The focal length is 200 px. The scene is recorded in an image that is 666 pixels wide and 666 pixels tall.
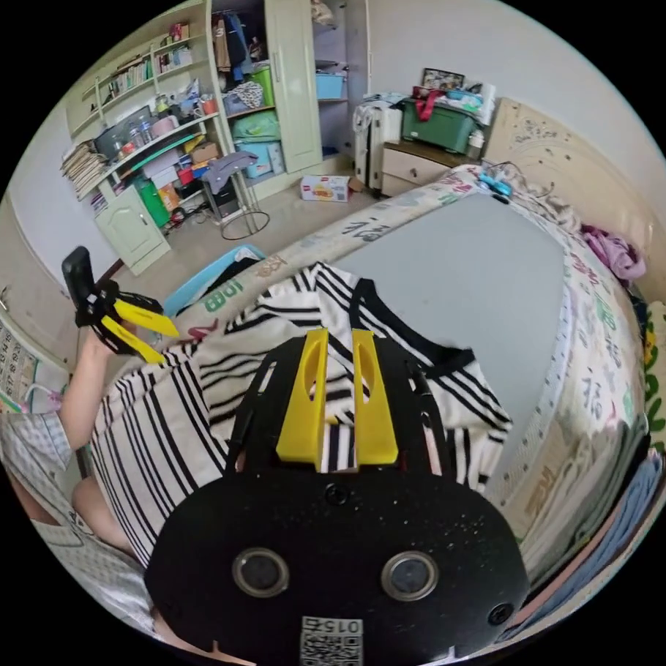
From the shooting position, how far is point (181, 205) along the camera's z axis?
5.607 feet

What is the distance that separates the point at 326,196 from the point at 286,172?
65.9 cm

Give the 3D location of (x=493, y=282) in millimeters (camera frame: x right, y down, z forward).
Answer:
(398, -127, 408)

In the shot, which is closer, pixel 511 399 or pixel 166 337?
pixel 511 399

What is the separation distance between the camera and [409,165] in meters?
1.13

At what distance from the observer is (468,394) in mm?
276

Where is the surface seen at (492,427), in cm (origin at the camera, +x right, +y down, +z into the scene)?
(25.8, 15.2, 25.1)

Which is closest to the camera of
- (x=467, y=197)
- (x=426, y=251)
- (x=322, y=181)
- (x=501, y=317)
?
(x=501, y=317)

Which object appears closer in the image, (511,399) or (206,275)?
(511,399)

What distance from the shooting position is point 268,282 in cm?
46.6

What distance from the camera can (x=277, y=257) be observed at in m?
0.52

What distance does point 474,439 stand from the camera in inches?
9.18

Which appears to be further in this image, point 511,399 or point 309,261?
point 309,261

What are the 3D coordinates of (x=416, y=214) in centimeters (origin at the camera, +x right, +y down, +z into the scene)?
(27.3, -39.2, 58.3)

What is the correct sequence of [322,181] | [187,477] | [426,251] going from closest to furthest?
[187,477] < [426,251] < [322,181]

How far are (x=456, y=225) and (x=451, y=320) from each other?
408mm

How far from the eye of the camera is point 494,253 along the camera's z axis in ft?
1.53

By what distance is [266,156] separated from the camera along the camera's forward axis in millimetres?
1626

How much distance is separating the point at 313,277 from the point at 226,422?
0.31m

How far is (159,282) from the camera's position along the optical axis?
1.37 meters

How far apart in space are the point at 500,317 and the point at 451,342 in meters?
0.16

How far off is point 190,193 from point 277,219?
1.13 metres

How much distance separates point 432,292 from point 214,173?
1.59 m
